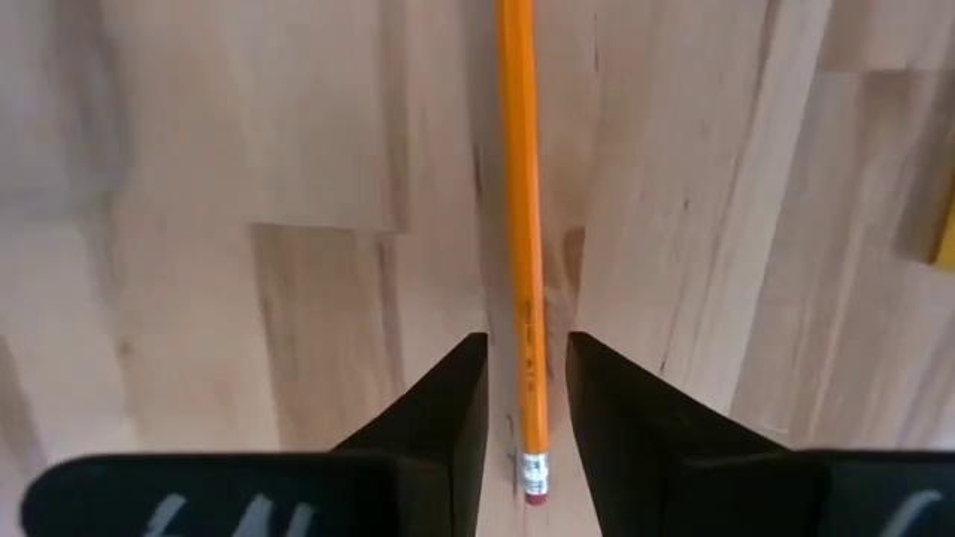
how much do we shift the wrist sideways to center the fingers on the orange pencil at (518, 161)
Left 0.3 cm.
The orange pencil at (518, 161): still ahead of the fingertips after they advance 3 cm in the direction they face?
[A] Yes
[B] No
B
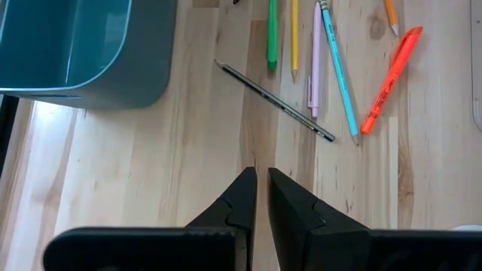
how much do we shift the wrist sideways to center the fingers on the red pen at (407, 45)
[A] right 17.3 cm
[B] left 17.3 cm
A
The red pen at (407, 45): still ahead of the fingertips after they advance 10 cm in the direction they face?
[A] Yes
[B] No
A
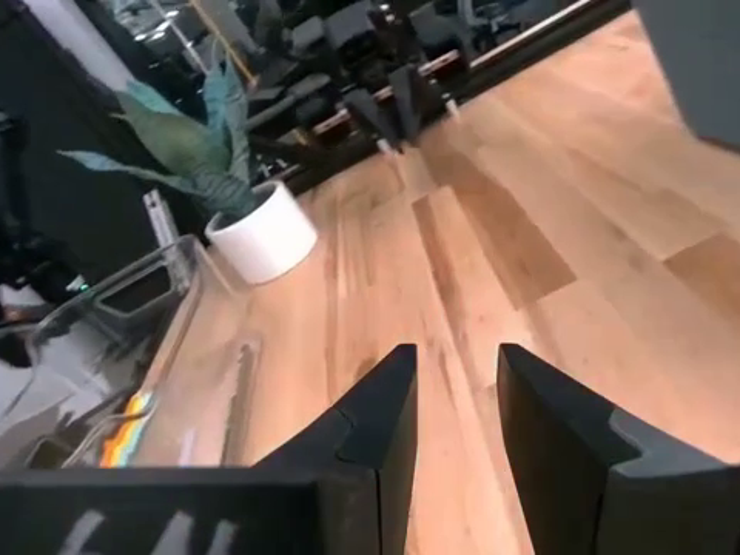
how much do we shift the wrist sideways to center the fingers on the potted plant at (261, 230)
[A] left 17.2 cm
[B] right 17.2 cm
A
The potted plant at (261, 230): still ahead of the fingertips after they advance 24 cm in the direction they face?
[A] Yes
[B] No
A
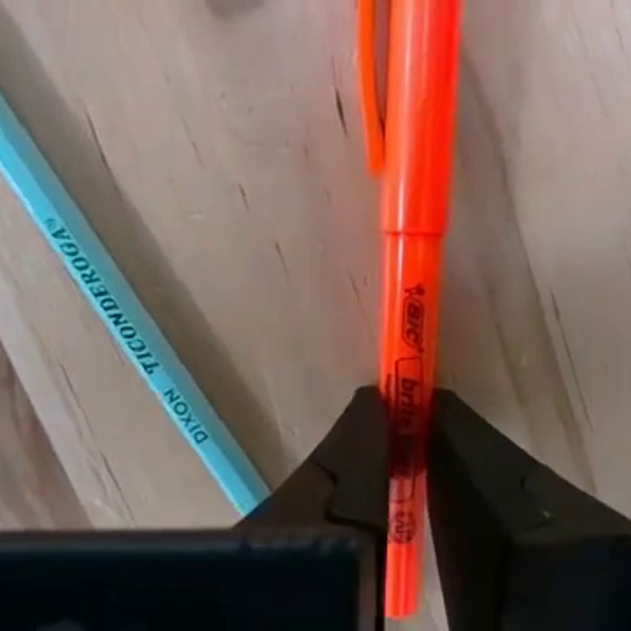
how much do we shift the wrist sideways to center the fingers on the light teal pencil at (56, 230)
[A] right 6.2 cm
[B] left 6.2 cm
B
